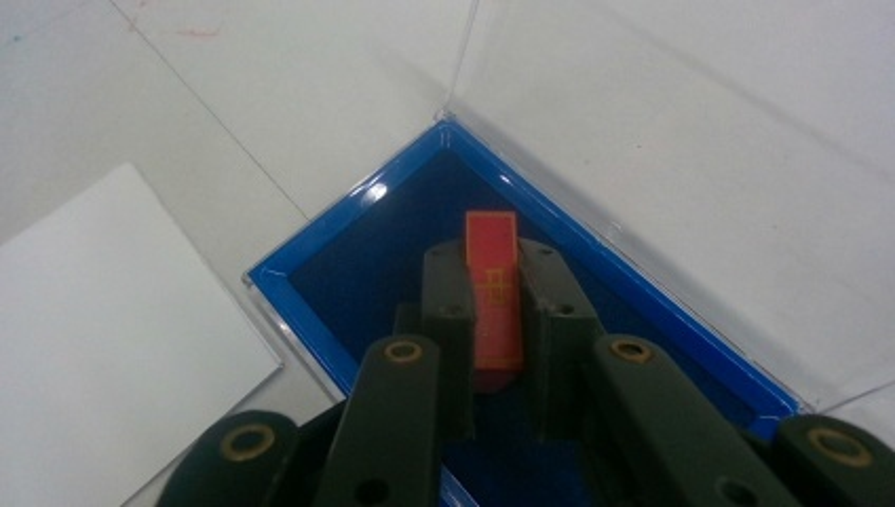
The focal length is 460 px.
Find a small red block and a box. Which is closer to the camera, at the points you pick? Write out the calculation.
Small red block: pixel (492, 290), depth ≈ 9.4 cm
Box: pixel (359, 263), depth ≈ 13.6 cm
Compare the depths: 9.4 < 13.6
Closer to the camera: small red block
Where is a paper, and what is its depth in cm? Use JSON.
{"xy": [104, 307], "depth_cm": 15.1}
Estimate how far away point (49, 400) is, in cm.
14.0
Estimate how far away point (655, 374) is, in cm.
6.6
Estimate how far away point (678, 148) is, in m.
0.164
